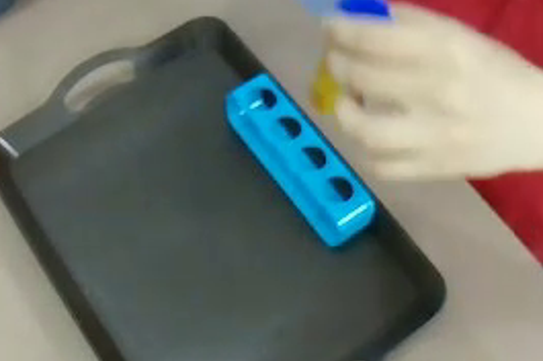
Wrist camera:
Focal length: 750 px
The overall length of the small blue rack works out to 173 mm.
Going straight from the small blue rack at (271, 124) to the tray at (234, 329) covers 186 mm.
